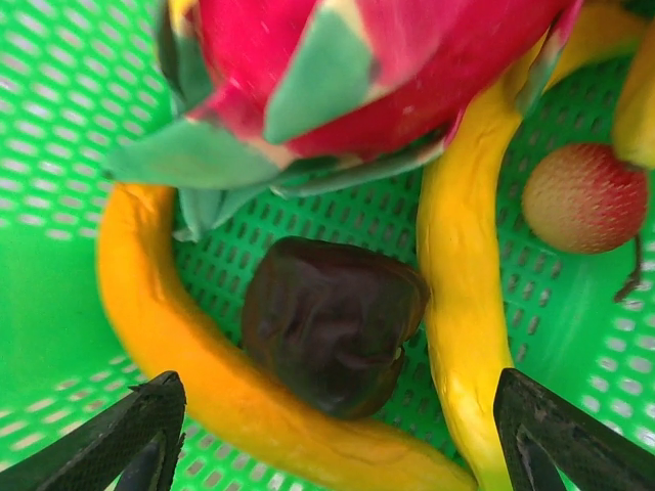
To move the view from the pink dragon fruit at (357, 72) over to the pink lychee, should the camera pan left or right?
right

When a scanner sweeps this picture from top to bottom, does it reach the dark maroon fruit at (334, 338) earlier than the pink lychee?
no

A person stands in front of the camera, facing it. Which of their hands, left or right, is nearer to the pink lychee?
left

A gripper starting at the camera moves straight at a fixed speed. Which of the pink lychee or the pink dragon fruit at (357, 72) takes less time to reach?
the pink dragon fruit

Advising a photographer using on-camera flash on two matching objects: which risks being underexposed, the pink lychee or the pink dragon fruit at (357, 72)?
the pink lychee

